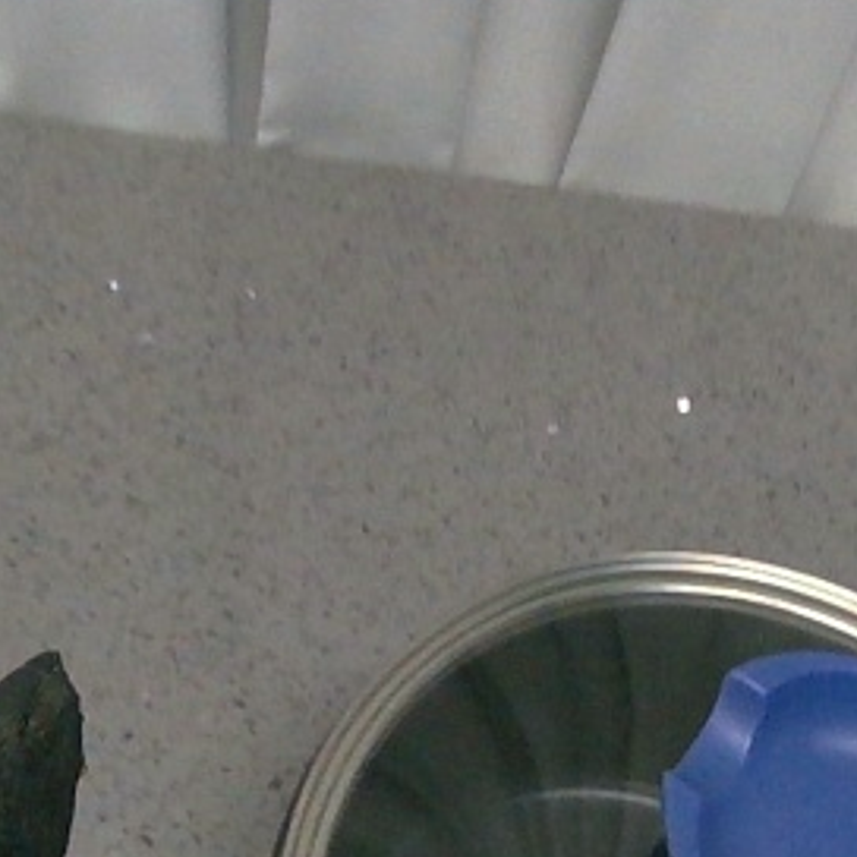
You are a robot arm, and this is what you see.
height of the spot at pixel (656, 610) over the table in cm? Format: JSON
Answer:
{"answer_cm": 9.1}
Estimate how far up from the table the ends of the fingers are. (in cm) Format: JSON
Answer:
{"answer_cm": 21.0}
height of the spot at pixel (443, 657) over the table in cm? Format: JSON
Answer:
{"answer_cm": 9.0}
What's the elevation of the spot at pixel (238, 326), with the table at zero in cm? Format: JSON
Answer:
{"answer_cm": 0.0}
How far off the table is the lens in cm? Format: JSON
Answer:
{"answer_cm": 29.5}
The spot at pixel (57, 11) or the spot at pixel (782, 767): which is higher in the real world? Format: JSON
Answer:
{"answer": "spot at pixel (782, 767)"}
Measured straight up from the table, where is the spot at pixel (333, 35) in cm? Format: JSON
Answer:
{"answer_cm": 5.6}
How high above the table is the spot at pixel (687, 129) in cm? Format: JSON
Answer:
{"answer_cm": 3.7}
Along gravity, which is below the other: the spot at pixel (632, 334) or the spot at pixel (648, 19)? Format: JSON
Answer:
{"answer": "spot at pixel (632, 334)"}
